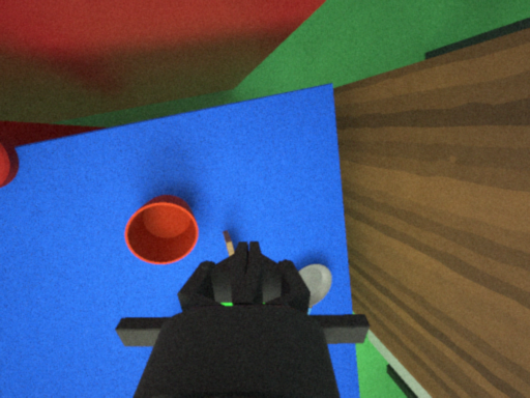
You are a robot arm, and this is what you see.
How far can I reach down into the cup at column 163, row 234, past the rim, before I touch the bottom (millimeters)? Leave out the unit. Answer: 66
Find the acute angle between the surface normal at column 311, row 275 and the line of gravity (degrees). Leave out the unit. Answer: 0
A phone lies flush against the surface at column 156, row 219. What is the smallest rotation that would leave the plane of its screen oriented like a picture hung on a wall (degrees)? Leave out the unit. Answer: 90
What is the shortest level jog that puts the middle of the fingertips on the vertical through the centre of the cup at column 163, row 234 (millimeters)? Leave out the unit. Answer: 97
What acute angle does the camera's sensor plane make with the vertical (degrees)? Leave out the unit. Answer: 65
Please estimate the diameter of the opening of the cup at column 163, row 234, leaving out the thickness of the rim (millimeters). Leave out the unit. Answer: 87
